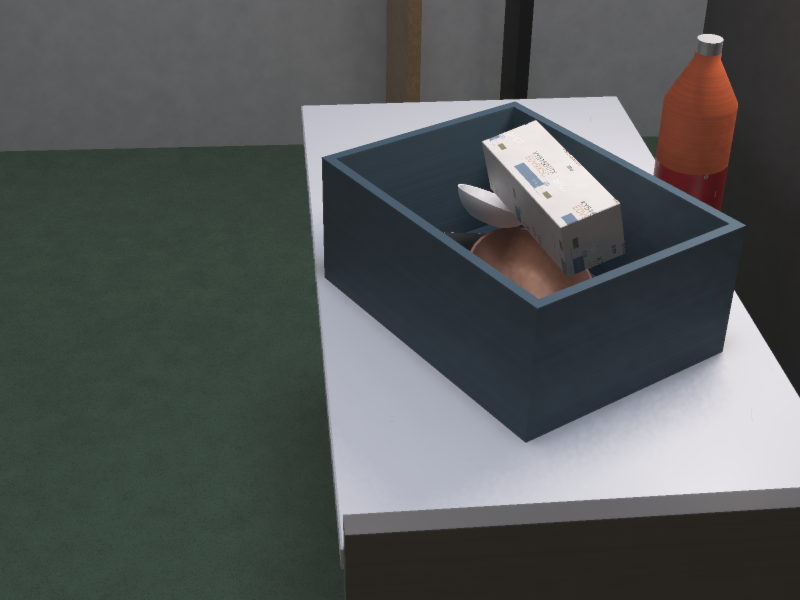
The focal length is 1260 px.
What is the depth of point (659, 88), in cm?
383.3
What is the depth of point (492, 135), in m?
1.647
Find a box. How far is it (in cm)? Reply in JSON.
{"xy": [554, 198], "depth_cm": 139.6}
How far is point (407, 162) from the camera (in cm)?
158.2
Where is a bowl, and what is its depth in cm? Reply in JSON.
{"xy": [486, 209], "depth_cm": 150.3}
